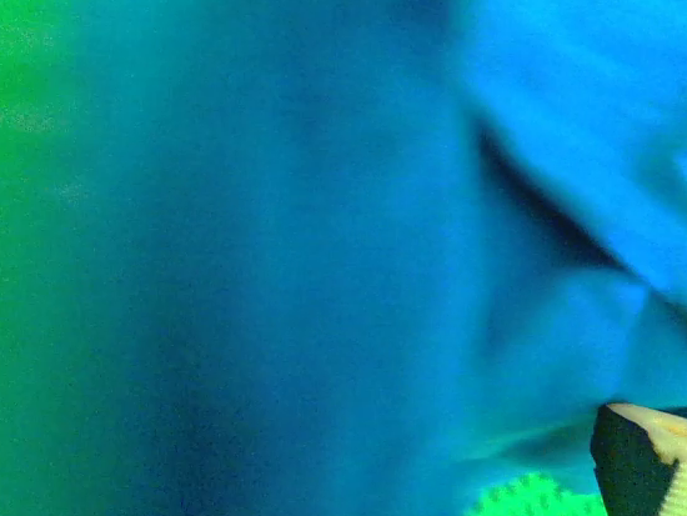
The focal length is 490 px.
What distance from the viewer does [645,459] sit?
77mm

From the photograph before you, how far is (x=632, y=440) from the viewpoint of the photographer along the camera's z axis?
8.1cm

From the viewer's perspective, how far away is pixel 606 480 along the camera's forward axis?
8.9cm

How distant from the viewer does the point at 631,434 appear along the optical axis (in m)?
0.081
